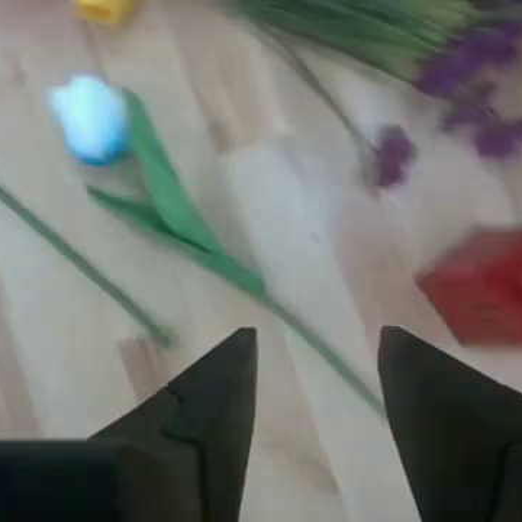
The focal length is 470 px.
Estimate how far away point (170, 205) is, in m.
0.245
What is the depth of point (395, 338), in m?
0.098
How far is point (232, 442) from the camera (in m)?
0.076
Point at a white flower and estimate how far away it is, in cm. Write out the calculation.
Pixel: (87, 103)
Opposite edges: (76, 78), (112, 162)
Span in the image = √((112 − 76)² + (162 − 78)²) = 91 px
Actual span ≈ 4.6 cm
Distance from the camera = focal length × actual span ÷ span in the image = 470 × 4.6 ÷ 91 = 23.8 cm
